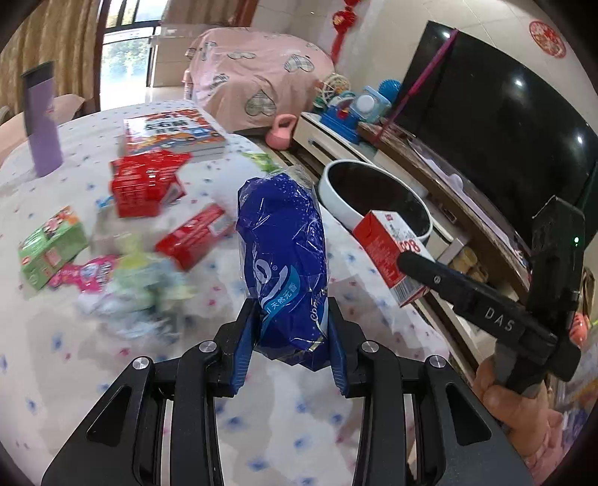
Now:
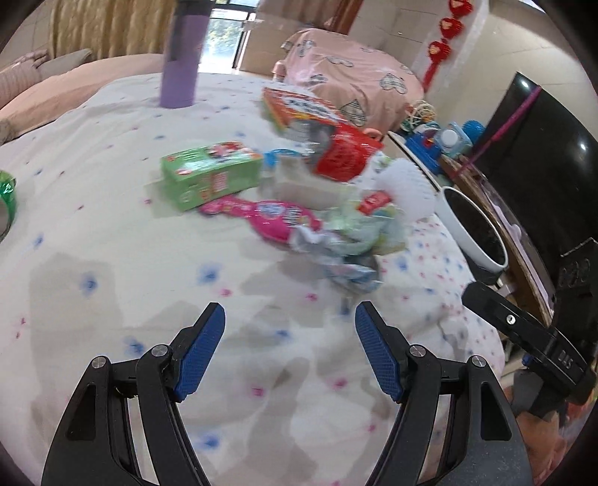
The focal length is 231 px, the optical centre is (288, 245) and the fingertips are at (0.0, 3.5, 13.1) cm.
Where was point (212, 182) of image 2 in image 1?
[47, 259]
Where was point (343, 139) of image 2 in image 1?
[121, 179]
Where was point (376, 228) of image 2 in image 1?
[148, 280]
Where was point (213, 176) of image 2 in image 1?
[45, 255]
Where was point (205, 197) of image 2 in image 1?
[49, 273]
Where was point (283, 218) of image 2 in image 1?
[96, 278]
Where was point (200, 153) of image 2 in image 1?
[39, 233]
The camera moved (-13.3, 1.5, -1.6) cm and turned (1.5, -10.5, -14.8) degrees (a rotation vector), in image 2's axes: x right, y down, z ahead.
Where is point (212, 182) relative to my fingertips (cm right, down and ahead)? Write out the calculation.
Same point in image 1: (47, 259)
Lens distortion: too large to triangulate
Depth by eye ≈ 17.8 cm
Right of the camera ≈ -6.2 cm
Down from the camera ≈ -5.2 cm
From the fingertips = (right, down, depth) − fingertips = (-6.2, -5.2, 17.8) − (0.0, 3.5, 13.1) = (-6.2, -8.7, 4.7) cm
If I closed now, would that point be between the fingertips? no
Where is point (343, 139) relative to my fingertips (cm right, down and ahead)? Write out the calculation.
Same point in image 1: (121, 179)
Lens distortion: too large to triangulate
Depth by eye ≈ 17.9 cm
Right of the camera ≈ 4.8 cm
Down from the camera ≈ -9.1 cm
From the fingertips = (right, down, depth) − fingertips = (4.8, -9.1, 17.9) − (0.0, 3.5, 13.1) = (4.8, -12.6, 4.8) cm
If I closed now, would that point be between the fingertips? no
